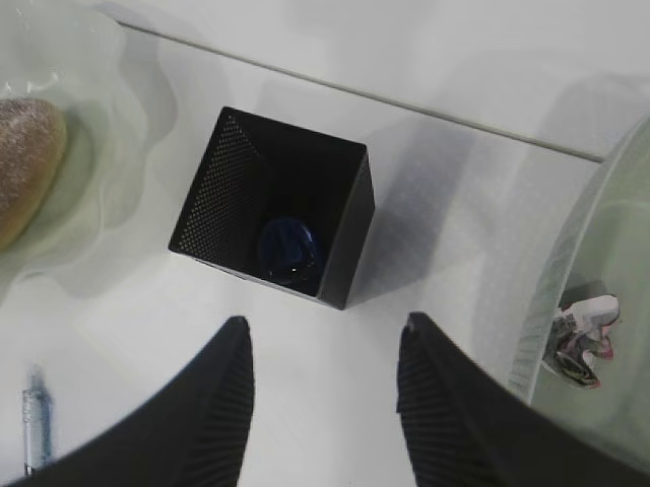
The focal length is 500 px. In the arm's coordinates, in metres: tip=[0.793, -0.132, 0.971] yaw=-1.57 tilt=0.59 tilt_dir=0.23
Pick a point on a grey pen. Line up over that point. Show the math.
Grey pen: at (37, 403)
Going straight down, the gripper lands at: (363, 307)
Gap right in the image ≈ -0.209 m
Gap up in the image ≈ -0.057 m
Image right, in the arm's axes = (cos(yaw), sin(yaw)) = (cos(-1.57), sin(-1.57)) = (0.001, -1.000)
Image up, in the arm's axes = (-sin(yaw), cos(yaw)) = (1.000, 0.001)
Move = gap right × image right + gap up × image up = -0.209 × (0.001, -1.000) + (-0.057) × (1.000, 0.001) = (-0.057, 0.209) m
Target = tip + move = (0.793, -0.132) + (-0.057, 0.209) = (0.736, 0.077) m
Distance to move = √((-0.057)² + 0.209²) = 0.217 m
Lined up to begin with (within 0.02 m)? 0.217 ≥ 0.02, so no
